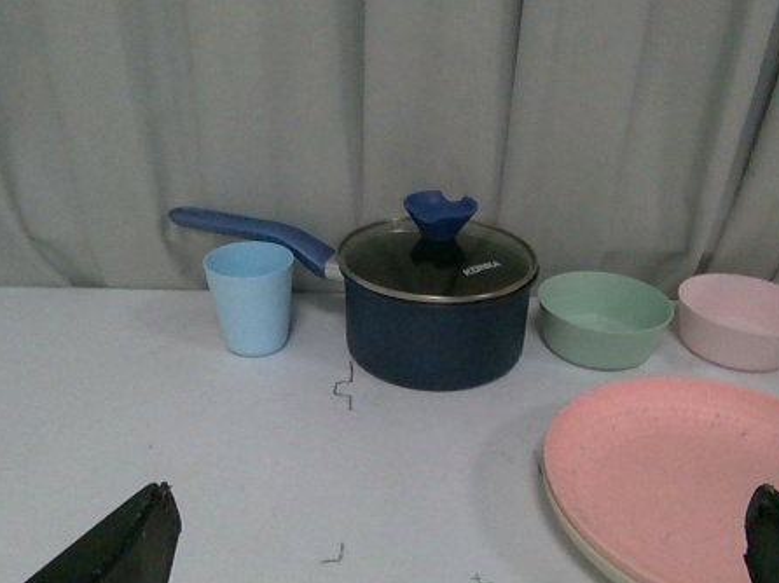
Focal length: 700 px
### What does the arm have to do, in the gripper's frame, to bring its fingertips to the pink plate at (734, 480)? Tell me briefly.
The gripper should go 23.0cm right, 24.8cm down and 28.5cm forward.

